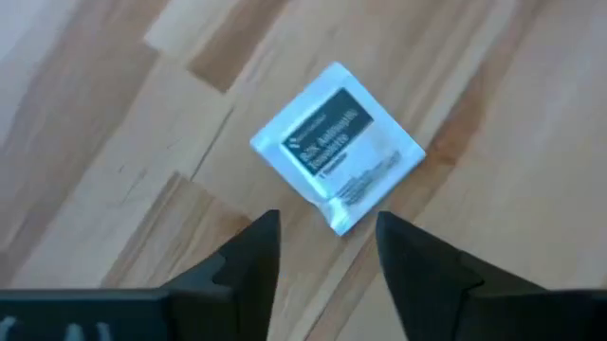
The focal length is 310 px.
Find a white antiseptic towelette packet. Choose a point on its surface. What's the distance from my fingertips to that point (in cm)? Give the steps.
Where the fingertips would meet: at (334, 226), depth: about 11.0 cm
White antiseptic towelette packet: at (334, 142), depth: about 13.2 cm
Forward = object depth - fingertip depth = 13.2 - 11.0 = 2.2 cm
Right of the fingertips: about 0.2 cm
Down from the fingertips: about -3.2 cm
Total distance = sqrt(forward^2 + right^2 + down^2) = sqrt(2.2^2 + 0.2^2 + (-3.2)^2) = 3.9 cm
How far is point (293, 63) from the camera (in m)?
0.13
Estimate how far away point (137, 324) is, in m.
0.03
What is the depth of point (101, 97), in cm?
13.0
